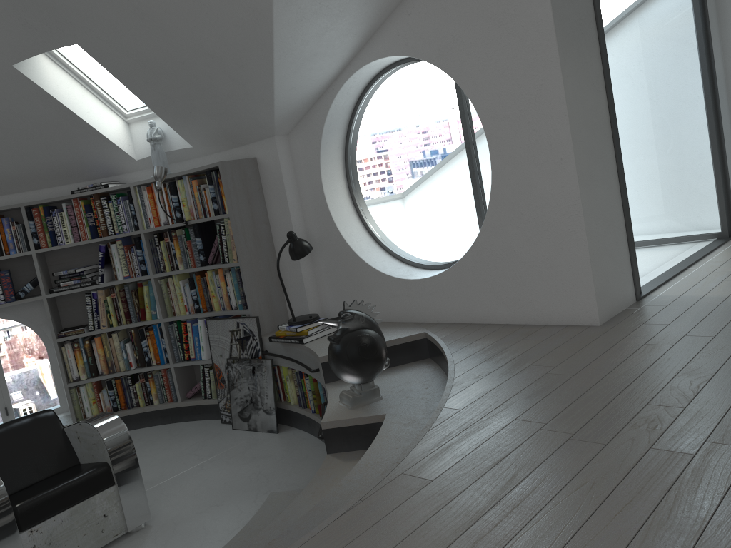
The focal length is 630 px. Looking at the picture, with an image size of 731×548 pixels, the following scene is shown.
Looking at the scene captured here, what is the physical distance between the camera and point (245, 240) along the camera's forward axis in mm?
4847

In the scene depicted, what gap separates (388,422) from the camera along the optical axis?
3076 mm

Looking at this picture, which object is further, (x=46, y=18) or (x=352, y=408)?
(x=46, y=18)

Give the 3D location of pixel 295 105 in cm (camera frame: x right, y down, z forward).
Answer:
(-50, -105, 448)

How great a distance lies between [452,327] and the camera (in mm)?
4015

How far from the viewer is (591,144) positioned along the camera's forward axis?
349 cm

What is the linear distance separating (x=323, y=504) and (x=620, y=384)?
1.26m

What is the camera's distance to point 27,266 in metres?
5.45

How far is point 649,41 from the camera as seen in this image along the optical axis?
2470 cm

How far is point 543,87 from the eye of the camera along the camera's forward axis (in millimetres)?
3372

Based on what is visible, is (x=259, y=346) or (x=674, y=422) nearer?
(x=674, y=422)

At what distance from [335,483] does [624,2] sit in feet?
127

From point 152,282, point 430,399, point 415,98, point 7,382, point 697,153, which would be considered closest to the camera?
point 430,399

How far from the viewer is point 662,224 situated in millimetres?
25329

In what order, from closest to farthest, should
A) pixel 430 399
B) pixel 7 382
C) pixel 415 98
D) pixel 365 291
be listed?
pixel 430 399 < pixel 365 291 < pixel 7 382 < pixel 415 98

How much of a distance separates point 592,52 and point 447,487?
8.76ft

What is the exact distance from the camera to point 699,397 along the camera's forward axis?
228 cm

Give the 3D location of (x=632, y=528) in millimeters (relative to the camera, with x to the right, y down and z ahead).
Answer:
(672, 687, 1590)

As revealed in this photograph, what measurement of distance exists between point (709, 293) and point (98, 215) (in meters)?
4.53

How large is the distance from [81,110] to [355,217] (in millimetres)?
2253

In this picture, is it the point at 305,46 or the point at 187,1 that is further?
the point at 305,46

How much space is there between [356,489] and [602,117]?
247cm

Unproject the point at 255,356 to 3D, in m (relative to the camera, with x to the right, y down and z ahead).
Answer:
(-0.84, 0.78, 4.84)
